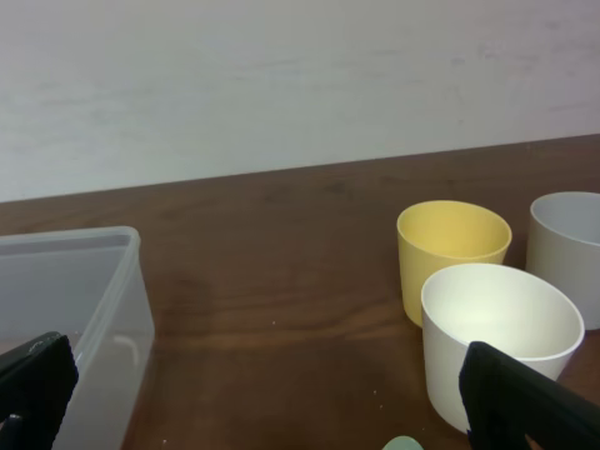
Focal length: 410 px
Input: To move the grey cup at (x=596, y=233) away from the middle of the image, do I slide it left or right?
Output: right
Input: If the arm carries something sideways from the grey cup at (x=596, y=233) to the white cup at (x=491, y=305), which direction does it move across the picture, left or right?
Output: left
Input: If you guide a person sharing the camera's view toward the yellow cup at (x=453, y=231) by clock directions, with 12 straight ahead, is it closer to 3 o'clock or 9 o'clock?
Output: 3 o'clock
